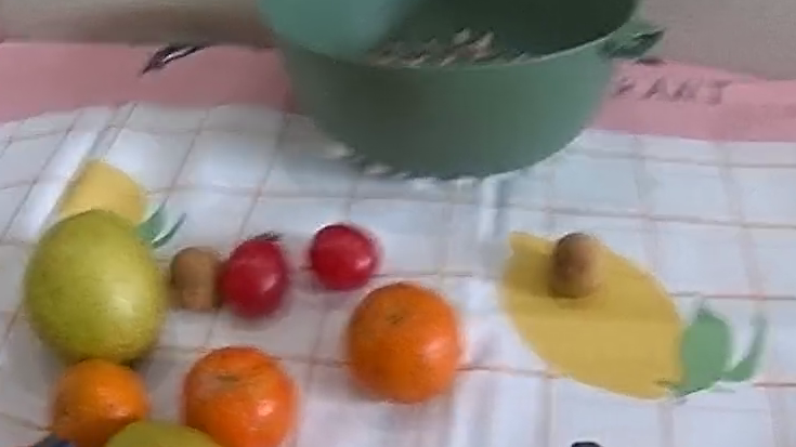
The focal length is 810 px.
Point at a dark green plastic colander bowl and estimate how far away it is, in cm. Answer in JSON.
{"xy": [552, 0], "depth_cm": 45.7}
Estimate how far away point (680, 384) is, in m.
0.310
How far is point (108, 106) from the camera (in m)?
0.497
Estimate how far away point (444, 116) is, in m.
0.356
